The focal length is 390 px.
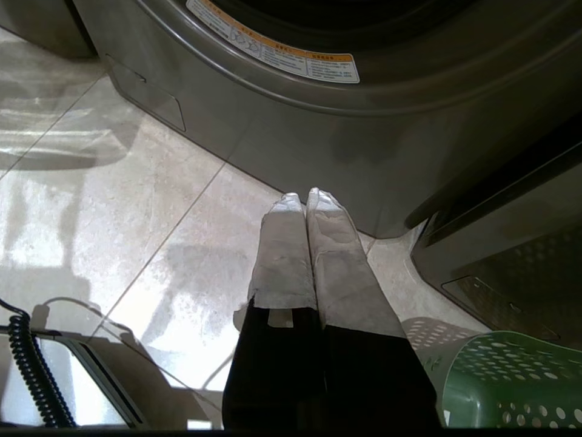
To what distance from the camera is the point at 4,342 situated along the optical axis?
40.7cm

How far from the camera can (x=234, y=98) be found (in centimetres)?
55.7

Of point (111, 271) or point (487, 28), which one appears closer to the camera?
point (487, 28)

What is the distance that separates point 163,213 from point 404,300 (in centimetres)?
48.8

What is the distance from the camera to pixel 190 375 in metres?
0.651

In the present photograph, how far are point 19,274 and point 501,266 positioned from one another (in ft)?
2.604

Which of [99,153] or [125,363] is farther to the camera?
[99,153]

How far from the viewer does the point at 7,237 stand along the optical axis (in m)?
0.686

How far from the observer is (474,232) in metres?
0.563

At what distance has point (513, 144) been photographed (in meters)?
0.414

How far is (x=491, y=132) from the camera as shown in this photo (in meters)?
0.400

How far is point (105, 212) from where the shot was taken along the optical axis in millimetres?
724

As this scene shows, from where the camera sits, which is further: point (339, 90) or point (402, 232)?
point (402, 232)

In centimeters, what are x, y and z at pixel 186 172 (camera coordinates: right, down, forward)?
(-21.3, -9.3, 77.0)

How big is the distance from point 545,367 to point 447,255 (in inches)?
7.87

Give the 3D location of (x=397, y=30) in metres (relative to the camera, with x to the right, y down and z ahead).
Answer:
(0.103, -0.185, 0.388)

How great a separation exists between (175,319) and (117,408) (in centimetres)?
24.2
